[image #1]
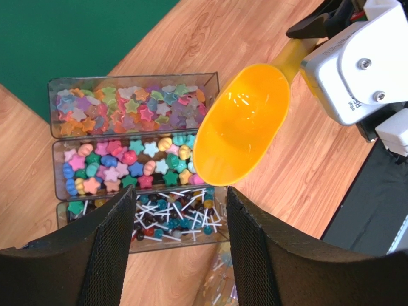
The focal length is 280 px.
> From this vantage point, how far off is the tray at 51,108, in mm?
around 364 mm
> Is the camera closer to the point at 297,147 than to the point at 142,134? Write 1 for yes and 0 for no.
0
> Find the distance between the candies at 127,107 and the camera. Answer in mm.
around 400 mm
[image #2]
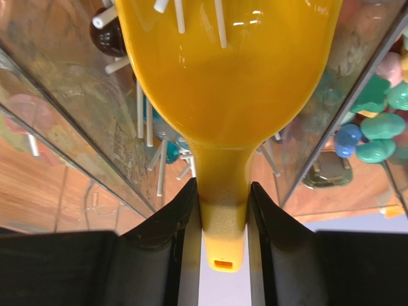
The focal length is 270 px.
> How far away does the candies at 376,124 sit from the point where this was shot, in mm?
around 155 mm
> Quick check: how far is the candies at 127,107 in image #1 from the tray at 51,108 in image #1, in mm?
around 102 mm
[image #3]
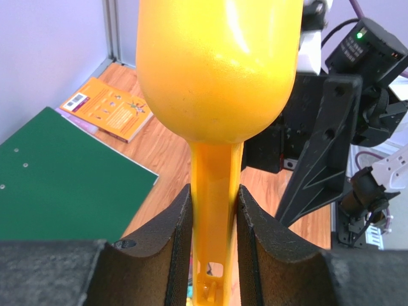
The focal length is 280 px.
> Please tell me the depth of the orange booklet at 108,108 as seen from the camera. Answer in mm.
around 720 mm
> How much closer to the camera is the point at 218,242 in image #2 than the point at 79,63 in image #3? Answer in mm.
624 mm
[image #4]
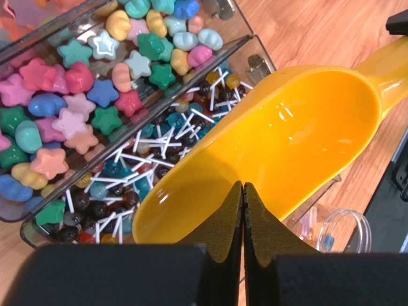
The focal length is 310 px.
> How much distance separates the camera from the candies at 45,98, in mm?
around 239 mm
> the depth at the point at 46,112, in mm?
around 239 mm
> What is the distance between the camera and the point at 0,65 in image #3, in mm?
around 516 mm
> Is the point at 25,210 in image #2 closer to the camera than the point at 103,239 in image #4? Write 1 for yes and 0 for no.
0
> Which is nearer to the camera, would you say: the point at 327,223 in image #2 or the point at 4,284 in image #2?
the point at 4,284 in image #2
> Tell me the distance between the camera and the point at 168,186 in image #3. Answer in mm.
around 635 mm
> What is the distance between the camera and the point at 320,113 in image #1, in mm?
around 502 mm
